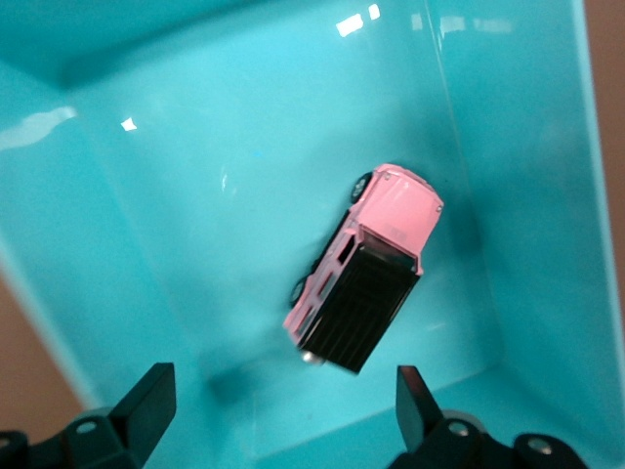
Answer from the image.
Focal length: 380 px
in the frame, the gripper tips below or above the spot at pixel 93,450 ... Above
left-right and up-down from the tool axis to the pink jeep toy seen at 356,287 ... Right by 3.5 cm / up by 2.5 cm
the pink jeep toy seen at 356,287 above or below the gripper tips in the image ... Above
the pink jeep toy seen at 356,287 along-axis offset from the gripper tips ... 5.0 cm
